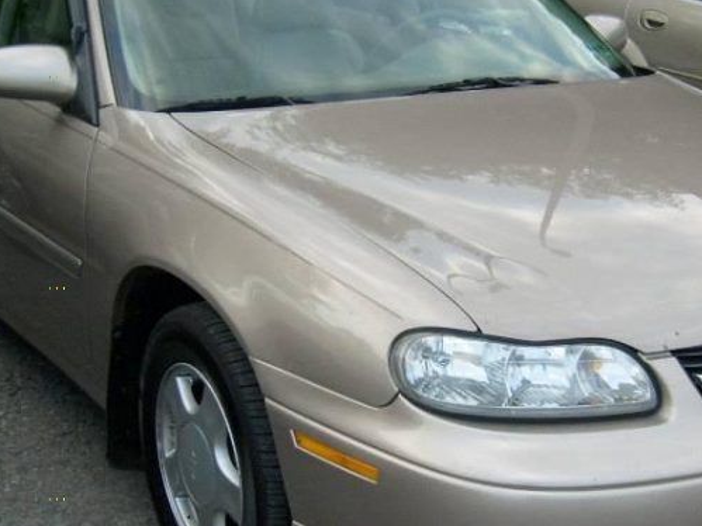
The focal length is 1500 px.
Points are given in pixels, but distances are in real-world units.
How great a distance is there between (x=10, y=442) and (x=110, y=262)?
106cm

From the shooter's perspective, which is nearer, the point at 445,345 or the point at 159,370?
the point at 445,345

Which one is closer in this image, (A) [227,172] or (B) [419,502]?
(B) [419,502]

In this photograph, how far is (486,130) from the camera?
3736 mm

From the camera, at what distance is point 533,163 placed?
3522 millimetres

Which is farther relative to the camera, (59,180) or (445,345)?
(59,180)

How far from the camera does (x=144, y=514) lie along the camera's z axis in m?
4.01

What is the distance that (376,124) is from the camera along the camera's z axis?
3.72 m

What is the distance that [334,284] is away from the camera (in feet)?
9.84

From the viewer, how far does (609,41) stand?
4716 mm

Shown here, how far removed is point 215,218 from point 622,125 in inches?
45.5

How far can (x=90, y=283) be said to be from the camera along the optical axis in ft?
12.4

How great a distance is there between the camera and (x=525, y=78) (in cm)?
420

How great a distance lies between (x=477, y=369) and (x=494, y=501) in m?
0.26

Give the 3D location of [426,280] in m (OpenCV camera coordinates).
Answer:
(0.15, 0.03, 2.94)

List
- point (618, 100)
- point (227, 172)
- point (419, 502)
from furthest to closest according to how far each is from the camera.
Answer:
1. point (618, 100)
2. point (227, 172)
3. point (419, 502)

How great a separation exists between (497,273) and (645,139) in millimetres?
951

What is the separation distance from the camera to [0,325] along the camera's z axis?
18.2 feet

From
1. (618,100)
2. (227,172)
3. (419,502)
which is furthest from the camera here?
(618,100)

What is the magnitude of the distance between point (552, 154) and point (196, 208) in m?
0.87

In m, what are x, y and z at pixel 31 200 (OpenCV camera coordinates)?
(-0.86, -0.17, 4.12)

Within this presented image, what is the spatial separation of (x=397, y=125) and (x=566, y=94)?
603 millimetres

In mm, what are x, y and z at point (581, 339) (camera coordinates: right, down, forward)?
(439, 146, 2831)
